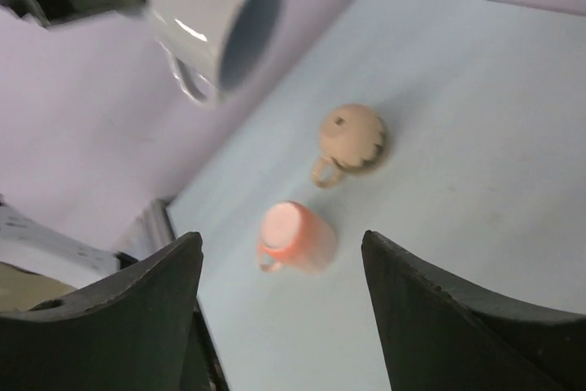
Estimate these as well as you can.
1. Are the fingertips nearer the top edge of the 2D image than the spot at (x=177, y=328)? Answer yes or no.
Yes.
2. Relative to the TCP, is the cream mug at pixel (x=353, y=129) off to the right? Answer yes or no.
yes
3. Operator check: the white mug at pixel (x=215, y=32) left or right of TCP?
Left, judging by the image.
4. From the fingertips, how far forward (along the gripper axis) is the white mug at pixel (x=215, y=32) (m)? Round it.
About 0.13 metres.
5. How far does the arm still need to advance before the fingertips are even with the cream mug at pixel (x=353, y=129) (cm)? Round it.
Something like 30 centimetres.
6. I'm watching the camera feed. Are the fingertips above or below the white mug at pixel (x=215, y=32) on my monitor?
In the shot, the fingertips are below the white mug at pixel (x=215, y=32).
